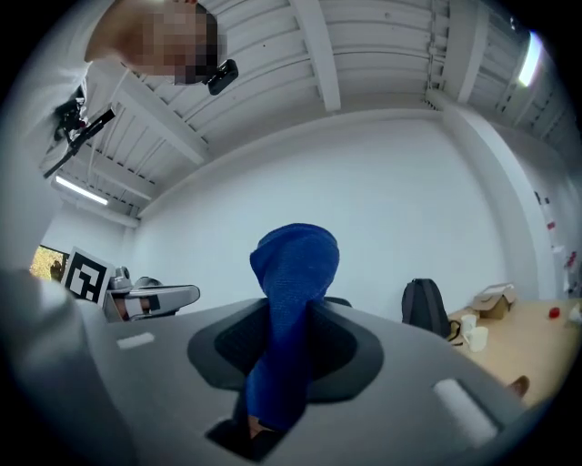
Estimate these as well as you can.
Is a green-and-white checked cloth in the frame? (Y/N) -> N.
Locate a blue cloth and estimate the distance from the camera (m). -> [289, 309], 0.093 m
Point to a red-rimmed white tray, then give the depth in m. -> Not in view.
